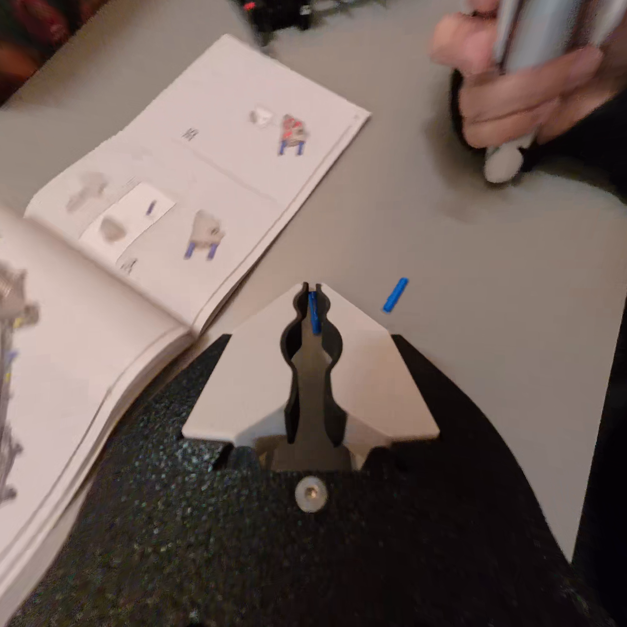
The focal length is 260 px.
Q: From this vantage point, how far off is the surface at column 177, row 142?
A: It's roughly 17.5 cm from the lens.
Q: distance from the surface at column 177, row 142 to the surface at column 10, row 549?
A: Approximately 23.2 cm.
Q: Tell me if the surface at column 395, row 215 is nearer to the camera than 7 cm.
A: No.
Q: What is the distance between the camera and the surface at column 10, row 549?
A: About 11.9 cm.
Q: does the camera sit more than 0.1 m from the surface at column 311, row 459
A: Yes.
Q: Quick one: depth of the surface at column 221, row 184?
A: Roughly 17.0 cm from the viewpoint.
